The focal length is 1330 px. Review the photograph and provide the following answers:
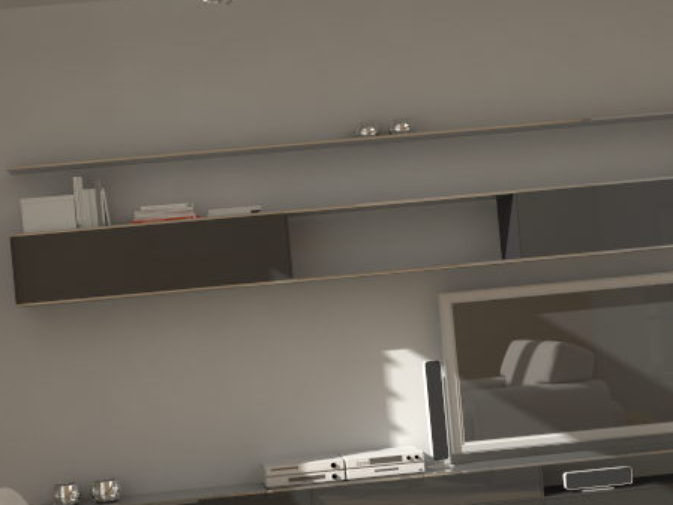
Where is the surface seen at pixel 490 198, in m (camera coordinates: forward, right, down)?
(6.13, 0.70, -0.24)

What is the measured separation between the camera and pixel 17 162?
592 centimetres

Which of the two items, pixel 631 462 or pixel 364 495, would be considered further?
pixel 631 462

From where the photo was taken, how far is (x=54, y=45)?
597cm

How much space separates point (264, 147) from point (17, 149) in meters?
1.12

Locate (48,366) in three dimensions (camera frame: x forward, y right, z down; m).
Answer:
(5.90, -1.30, 0.51)

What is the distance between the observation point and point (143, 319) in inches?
235

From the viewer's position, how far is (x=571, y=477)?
19.4ft

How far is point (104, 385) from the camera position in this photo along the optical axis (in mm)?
5925

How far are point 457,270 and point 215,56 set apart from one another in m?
1.48

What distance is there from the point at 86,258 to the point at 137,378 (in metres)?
0.64

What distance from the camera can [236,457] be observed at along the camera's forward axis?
599 centimetres

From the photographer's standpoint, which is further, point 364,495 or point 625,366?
point 625,366

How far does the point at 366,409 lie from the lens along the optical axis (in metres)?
6.08

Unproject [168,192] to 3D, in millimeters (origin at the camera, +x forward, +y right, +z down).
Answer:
(6012, -763, -272)

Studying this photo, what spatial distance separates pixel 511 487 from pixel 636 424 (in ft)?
2.35

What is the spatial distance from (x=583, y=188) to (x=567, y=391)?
93 centimetres

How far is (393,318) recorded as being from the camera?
6124 mm

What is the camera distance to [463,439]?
6051 mm

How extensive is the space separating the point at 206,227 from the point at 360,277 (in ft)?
2.64
